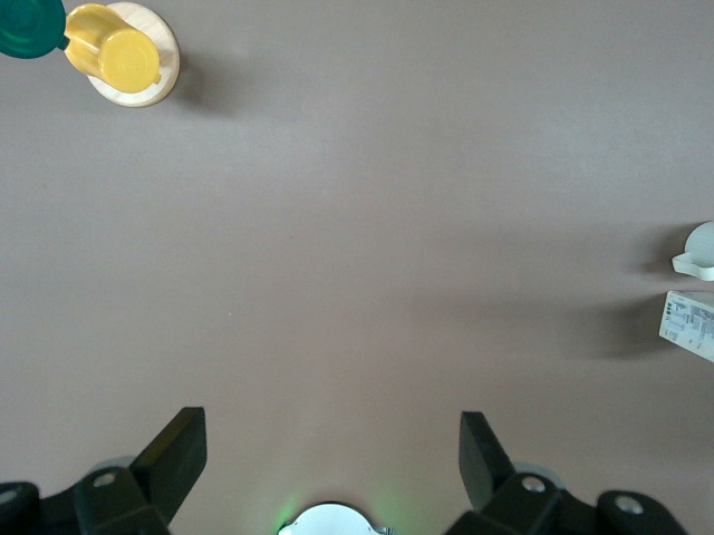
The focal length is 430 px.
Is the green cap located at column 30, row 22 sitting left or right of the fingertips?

Left, judging by the image.

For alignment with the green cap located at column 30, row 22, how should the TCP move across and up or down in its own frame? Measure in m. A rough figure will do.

It's 0.25 m left and 0.24 m up in the gripper's frame.

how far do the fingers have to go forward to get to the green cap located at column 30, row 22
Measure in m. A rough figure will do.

Looks like 0.20 m.

